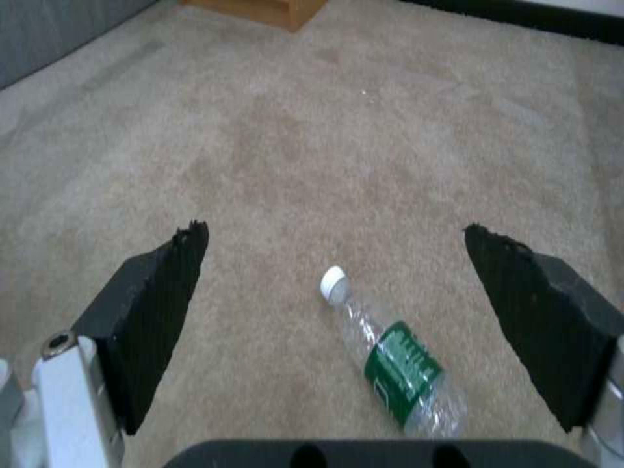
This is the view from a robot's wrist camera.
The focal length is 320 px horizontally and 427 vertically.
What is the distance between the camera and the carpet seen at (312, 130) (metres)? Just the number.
0.596

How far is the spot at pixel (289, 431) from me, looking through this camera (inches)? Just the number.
12.3

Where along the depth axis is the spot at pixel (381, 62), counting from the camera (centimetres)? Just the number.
75.9

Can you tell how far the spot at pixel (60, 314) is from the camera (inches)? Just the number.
15.0

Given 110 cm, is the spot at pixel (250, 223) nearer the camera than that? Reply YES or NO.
YES

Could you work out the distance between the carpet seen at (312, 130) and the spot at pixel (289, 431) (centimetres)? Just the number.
40.8

